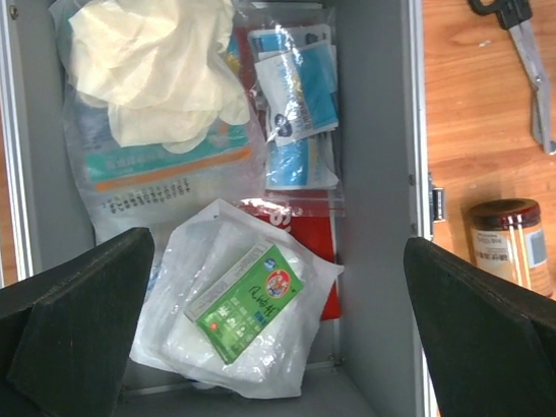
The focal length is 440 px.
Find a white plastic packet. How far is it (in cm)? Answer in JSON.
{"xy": [179, 346], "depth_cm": 22.6}
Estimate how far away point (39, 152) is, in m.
0.170
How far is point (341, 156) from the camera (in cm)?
26.9
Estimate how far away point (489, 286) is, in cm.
9.7
